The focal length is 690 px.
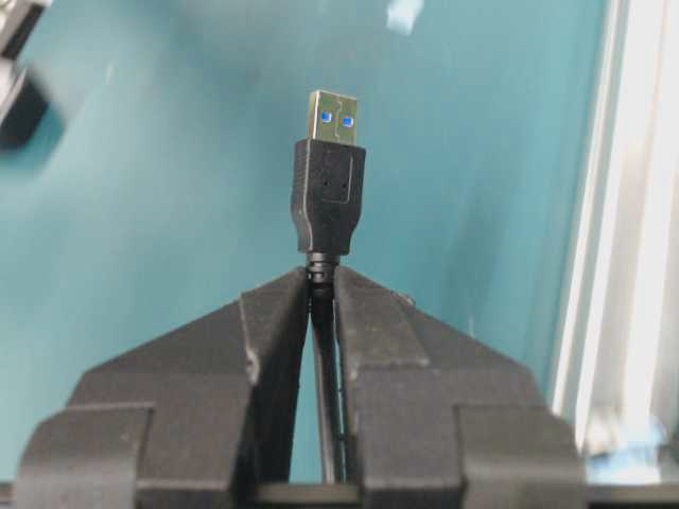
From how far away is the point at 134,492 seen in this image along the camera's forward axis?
63 millimetres

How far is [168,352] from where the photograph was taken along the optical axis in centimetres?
8.7

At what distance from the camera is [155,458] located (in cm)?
6.5

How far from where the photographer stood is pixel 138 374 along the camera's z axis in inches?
3.07

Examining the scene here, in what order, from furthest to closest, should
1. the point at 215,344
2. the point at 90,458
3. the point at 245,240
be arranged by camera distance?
the point at 245,240, the point at 215,344, the point at 90,458

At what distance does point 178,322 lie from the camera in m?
0.223

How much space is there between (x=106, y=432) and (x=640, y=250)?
0.625 ft

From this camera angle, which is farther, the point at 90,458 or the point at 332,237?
the point at 332,237

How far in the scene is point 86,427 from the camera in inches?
2.72

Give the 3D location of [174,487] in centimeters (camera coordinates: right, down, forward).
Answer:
(-1.5, 2.0, 6.3)

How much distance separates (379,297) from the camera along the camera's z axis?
0.395 ft

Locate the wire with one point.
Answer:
(330, 196)

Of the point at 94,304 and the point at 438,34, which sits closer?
the point at 94,304

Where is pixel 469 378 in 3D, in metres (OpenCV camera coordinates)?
(0.015, 0.013, 0.078)

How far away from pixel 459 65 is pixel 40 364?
183 mm

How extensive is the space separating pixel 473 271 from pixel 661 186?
2.64 inches

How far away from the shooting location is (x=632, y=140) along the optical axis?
232 millimetres

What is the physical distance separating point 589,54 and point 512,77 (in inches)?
1.40
